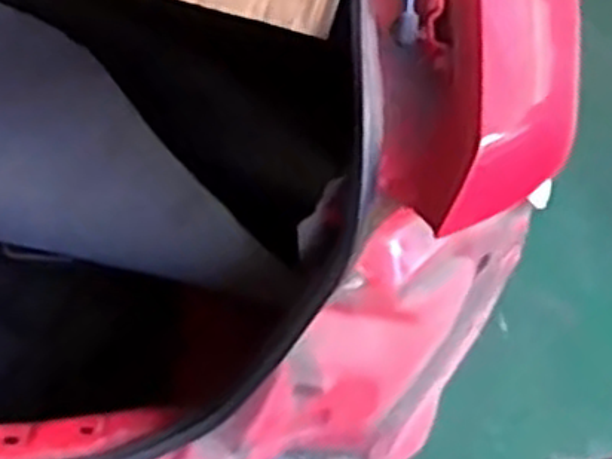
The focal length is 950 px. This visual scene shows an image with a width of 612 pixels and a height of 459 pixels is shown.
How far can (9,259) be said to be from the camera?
124.4 cm

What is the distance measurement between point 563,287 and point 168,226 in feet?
3.464

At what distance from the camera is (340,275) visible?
0.795 metres

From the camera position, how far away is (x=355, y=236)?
78.3 centimetres

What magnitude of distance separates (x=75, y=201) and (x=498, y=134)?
56.4 centimetres

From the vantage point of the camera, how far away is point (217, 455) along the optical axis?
0.924 metres

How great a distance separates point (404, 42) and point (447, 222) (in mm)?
181

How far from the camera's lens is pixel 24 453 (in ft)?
2.944

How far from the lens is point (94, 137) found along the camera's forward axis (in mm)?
1096

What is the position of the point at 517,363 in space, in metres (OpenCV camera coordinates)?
(0.362, 0.226, 1.718)

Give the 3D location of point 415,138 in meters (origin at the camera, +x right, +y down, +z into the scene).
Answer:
(0.089, -0.076, 0.790)

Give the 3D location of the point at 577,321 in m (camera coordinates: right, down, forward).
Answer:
(0.503, 0.167, 1.863)

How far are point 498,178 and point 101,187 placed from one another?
0.518 meters

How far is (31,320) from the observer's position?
1181 mm

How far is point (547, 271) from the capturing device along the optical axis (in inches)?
76.03

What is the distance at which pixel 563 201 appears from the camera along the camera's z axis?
2098mm
